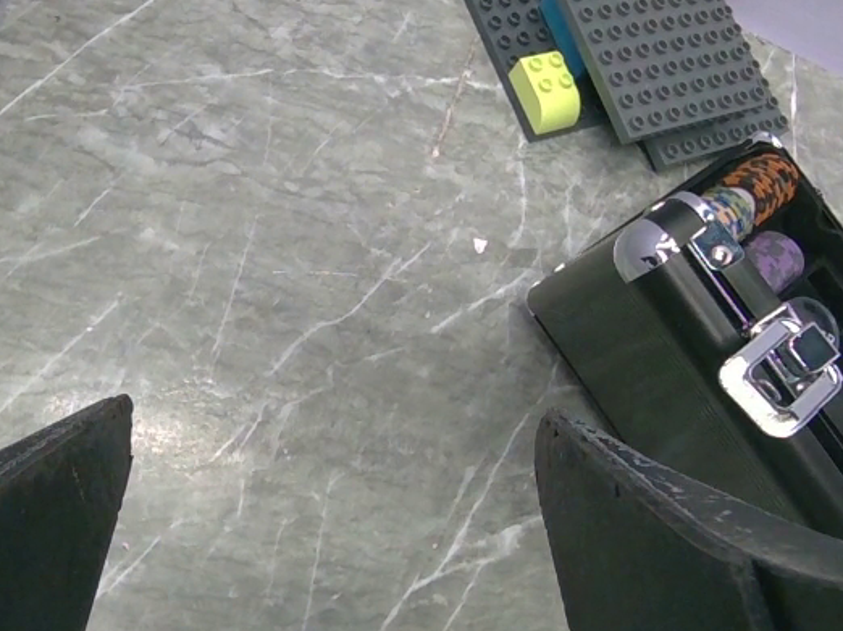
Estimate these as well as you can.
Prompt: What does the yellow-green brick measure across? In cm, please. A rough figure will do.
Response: That'd be about 4 cm.

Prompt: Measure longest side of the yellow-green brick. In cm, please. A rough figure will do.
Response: Around 5 cm, longest side.

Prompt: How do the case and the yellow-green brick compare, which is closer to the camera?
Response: Going with the case.

